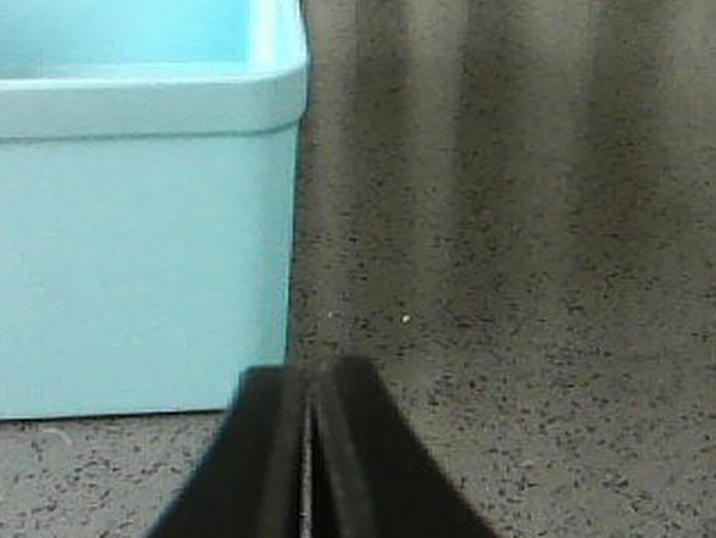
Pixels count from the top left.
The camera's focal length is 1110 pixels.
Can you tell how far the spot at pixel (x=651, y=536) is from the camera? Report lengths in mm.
approximately 278 mm
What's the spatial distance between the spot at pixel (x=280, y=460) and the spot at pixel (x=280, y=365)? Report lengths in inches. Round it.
approximately 9 in
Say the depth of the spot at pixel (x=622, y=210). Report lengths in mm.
approximately 425 mm
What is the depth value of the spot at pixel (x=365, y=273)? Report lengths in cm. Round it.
approximately 38 cm
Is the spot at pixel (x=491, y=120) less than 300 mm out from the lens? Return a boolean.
false
